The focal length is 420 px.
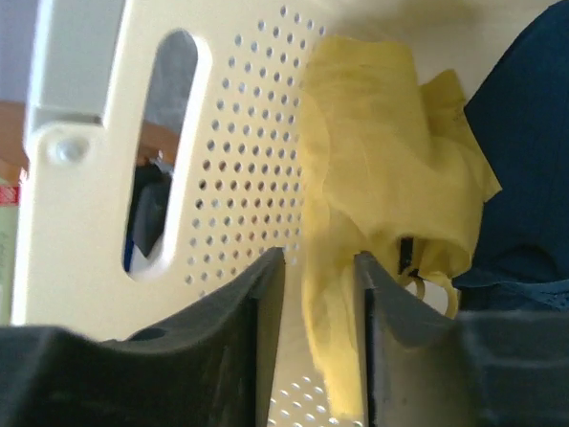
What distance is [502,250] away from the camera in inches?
7.32

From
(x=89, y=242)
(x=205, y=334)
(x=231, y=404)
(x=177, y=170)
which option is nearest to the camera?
(x=205, y=334)

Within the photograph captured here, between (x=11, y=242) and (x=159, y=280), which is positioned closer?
(x=159, y=280)

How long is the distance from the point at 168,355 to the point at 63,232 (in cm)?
13.2

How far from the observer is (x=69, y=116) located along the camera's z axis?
16.5cm

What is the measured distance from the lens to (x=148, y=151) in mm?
354

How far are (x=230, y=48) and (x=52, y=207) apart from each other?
99 mm

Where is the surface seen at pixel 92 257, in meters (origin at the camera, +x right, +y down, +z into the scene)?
(-0.080, 0.018, 0.186)

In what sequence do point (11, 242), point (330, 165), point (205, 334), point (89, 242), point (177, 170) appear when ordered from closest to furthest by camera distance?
point (205, 334)
point (330, 165)
point (89, 242)
point (177, 170)
point (11, 242)

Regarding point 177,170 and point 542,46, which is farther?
point 177,170

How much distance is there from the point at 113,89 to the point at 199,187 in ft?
0.192

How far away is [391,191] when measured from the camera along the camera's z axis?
147mm

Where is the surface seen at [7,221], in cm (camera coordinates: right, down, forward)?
(-16.1, 0.5, 26.3)

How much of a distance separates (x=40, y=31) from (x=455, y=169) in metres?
0.157

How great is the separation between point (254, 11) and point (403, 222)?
115 mm

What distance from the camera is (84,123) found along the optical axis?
169 millimetres

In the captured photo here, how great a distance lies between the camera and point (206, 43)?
184mm

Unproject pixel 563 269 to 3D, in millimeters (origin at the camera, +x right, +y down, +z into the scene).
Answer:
(120, 24, 165)

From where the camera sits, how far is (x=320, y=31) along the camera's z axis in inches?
8.08

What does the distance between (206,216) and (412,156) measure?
0.109m

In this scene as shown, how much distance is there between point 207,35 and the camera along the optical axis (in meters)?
0.183

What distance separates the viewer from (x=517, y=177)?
17.7 centimetres

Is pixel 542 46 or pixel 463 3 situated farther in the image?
pixel 463 3
